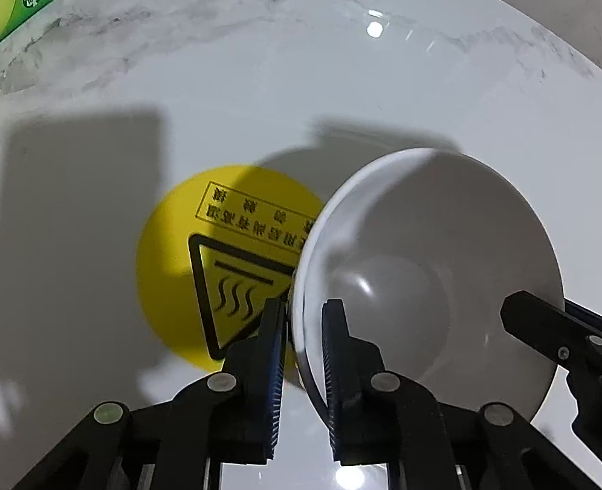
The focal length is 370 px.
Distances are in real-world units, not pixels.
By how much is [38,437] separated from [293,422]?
11.9cm

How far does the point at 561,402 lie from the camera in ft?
0.603

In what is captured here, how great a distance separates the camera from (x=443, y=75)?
225 millimetres

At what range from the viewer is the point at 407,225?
15.4 cm

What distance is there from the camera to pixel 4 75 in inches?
6.06

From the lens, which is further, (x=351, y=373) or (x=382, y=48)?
(x=382, y=48)

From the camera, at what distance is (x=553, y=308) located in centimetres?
11.8

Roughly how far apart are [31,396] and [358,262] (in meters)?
0.162

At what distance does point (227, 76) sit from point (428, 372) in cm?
18.4

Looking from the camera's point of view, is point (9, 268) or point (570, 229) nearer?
point (9, 268)

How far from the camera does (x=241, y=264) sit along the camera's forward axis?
163 millimetres

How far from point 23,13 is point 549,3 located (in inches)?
45.83

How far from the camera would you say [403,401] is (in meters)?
0.071

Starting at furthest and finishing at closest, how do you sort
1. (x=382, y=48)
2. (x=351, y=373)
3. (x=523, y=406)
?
(x=382, y=48)
(x=523, y=406)
(x=351, y=373)

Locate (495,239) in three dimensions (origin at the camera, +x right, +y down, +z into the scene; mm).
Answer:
(84, -1, 145)

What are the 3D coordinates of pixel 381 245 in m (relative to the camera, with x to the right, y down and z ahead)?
(0.035, 0.001, 0.159)

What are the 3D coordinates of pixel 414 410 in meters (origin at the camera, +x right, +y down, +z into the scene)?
(0.023, 0.034, 0.069)

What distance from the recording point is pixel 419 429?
0.063 m

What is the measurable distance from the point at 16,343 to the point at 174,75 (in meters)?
0.159

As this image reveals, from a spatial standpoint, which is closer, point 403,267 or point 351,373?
point 351,373

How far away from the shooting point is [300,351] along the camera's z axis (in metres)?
0.099

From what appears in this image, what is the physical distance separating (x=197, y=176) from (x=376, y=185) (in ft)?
0.288

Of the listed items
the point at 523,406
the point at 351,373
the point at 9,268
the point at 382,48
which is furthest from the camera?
the point at 382,48
